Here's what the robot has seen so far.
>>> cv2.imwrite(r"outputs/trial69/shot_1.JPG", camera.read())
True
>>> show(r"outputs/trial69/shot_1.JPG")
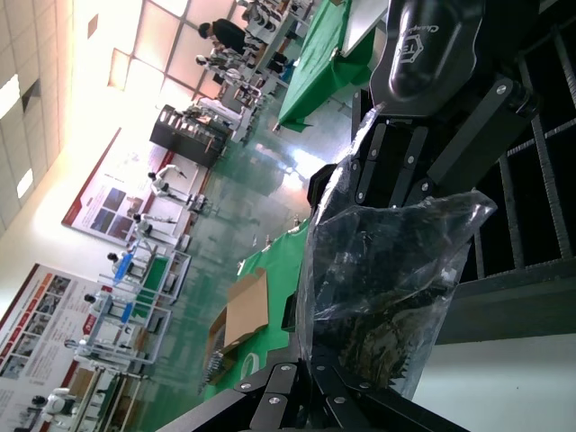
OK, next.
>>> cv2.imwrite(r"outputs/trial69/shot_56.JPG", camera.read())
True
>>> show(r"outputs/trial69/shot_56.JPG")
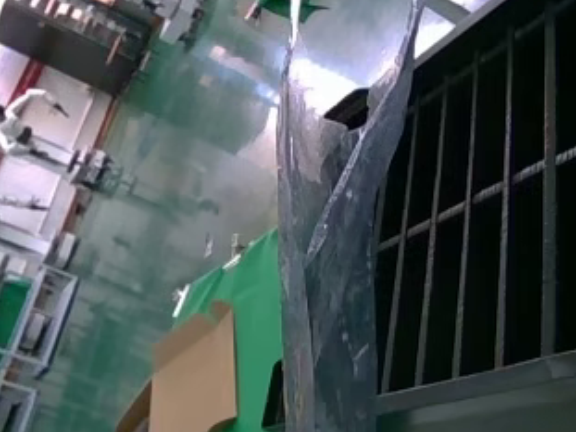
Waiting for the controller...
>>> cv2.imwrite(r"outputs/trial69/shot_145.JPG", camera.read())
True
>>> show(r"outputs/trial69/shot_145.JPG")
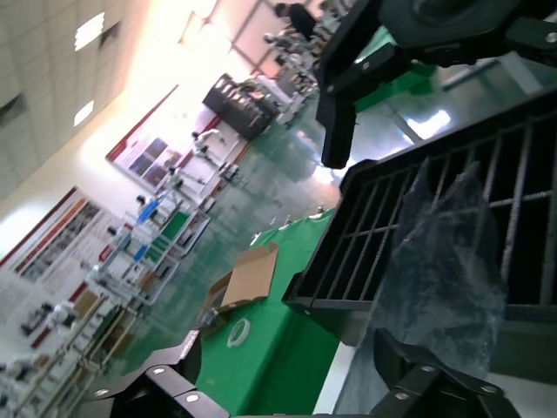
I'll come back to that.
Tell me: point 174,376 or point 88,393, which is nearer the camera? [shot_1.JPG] It's point 174,376.
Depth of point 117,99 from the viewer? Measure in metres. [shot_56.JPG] Point 117,99 sits about 8.07 metres away.
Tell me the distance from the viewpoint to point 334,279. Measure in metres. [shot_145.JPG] Around 0.61 metres.
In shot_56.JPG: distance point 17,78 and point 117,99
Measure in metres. 1.08 metres or so.
